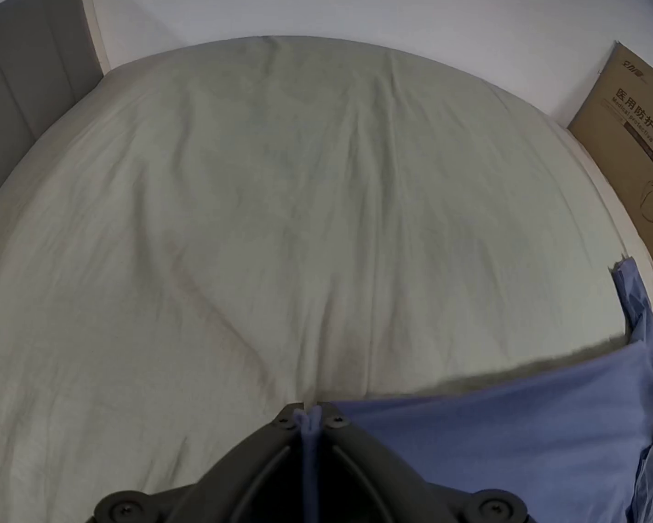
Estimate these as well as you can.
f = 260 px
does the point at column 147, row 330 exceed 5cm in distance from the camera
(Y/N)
Y
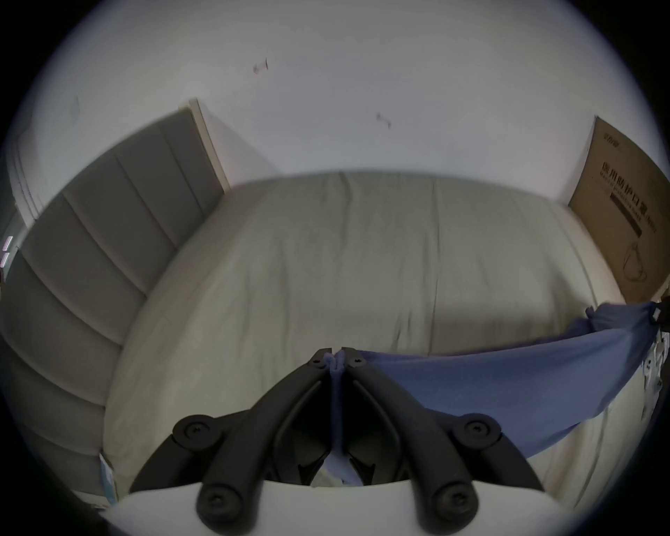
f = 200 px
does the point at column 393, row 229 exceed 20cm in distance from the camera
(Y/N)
Y
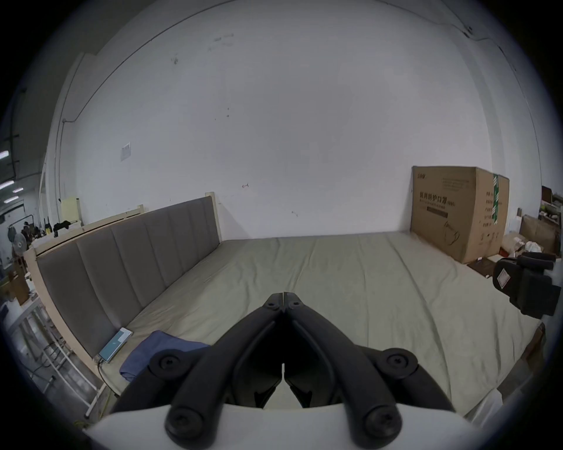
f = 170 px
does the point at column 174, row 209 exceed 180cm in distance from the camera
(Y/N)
N
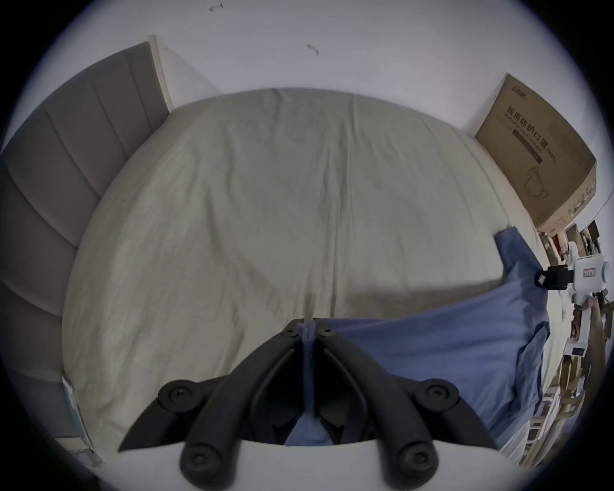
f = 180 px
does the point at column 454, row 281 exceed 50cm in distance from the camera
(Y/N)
N
